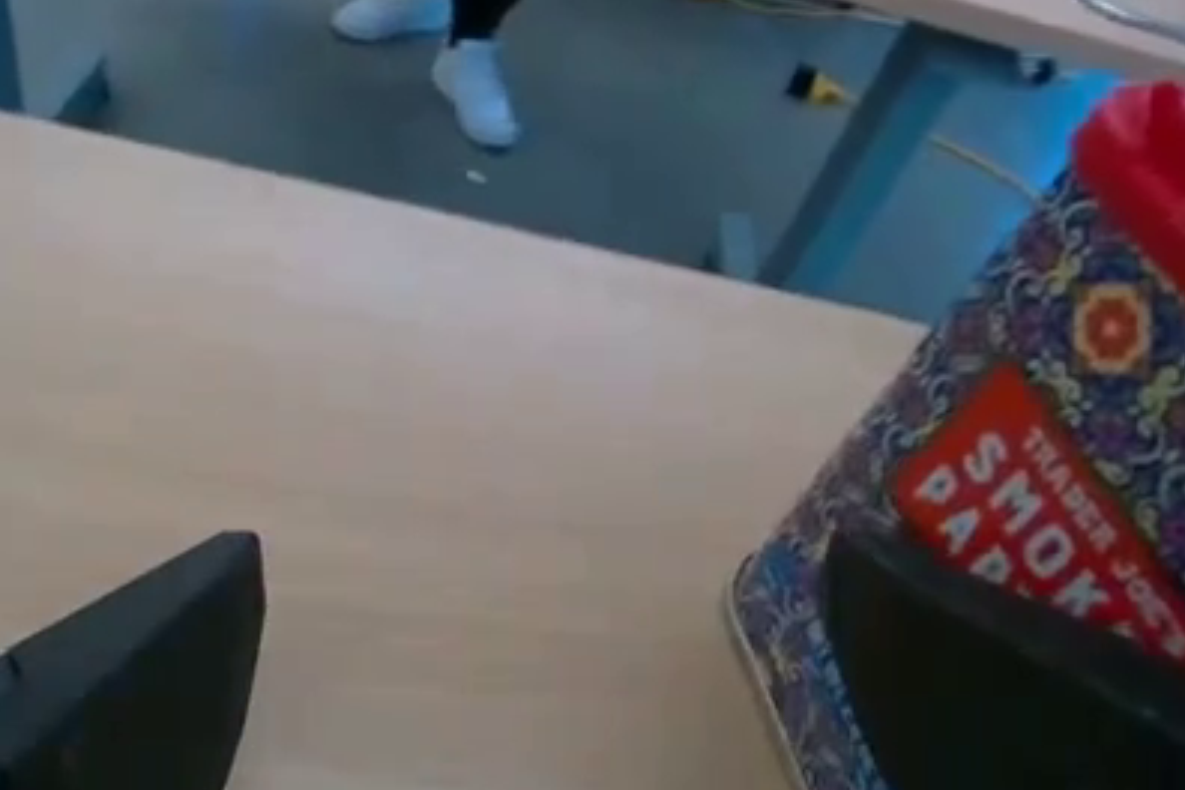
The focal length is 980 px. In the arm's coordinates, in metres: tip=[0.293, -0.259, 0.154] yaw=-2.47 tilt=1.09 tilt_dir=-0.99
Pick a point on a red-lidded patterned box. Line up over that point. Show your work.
Red-lidded patterned box: pixel (1093, 453)
Where the gripper would land: (520, 673)
Gap right in the picture: about 0.038 m
Gap up in the picture: about -0.006 m (measured in the arm's xy plane; from this camera angle, the point appears above the landing spot)
Picture right, in the arm's axes = (cos(yaw), sin(yaw)) = (cos(-2.47), sin(-2.47)) = (-0.783, -0.622)
Picture up, in the arm's axes = (-sin(yaw), cos(yaw)) = (0.622, -0.783)
Move = gap right * picture right + gap up * picture up = 0.038 * (-0.783, -0.622) + (-0.006) * (0.622, -0.783) = (-0.033, -0.019) m
Goal = tip + move = (0.293, -0.259) + (-0.033, -0.019) = (0.260, -0.278) m
Distance to move = sqrt((-0.033)^2 + (-0.019)^2) = 0.038 m
Lined up before moving (within 0.02 m)? 0.038 >= 0.02, so no
